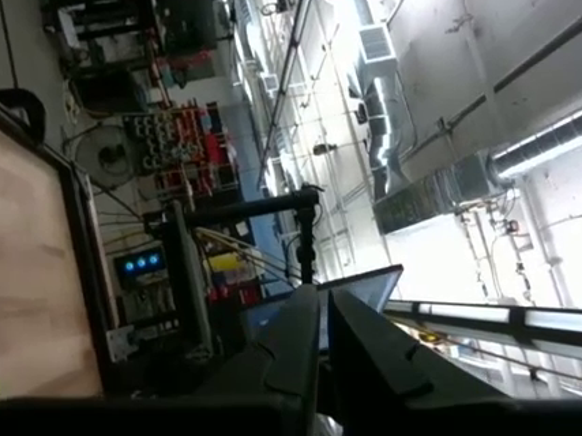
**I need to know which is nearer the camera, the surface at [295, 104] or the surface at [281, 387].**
The surface at [281, 387].

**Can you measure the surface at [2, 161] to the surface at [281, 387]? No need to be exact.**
0.76 metres.

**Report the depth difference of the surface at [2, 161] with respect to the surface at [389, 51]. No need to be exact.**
-3.42 metres.

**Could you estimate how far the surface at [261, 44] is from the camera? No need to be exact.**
5.17 metres.

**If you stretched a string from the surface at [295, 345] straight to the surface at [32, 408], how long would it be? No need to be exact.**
0.04 metres.

